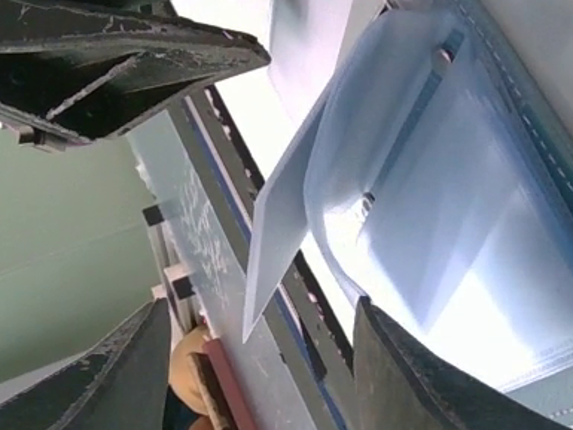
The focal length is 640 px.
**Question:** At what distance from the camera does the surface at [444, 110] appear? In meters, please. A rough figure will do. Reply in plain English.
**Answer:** The surface at [444, 110] has a depth from the camera of 0.13 m.

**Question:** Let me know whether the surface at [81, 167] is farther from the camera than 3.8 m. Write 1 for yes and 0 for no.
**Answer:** 0

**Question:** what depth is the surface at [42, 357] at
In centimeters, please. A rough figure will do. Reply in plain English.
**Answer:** The surface at [42, 357] has a depth from the camera of 207 cm.

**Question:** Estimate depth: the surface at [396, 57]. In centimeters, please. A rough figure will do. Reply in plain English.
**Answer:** The distance from the camera to the surface at [396, 57] is 13 cm.

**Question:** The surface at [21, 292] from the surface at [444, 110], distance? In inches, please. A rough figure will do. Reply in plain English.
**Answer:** The direct distance between the surface at [21, 292] and the surface at [444, 110] works out to 76 in.

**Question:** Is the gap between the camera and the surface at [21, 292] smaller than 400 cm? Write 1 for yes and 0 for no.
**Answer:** 1

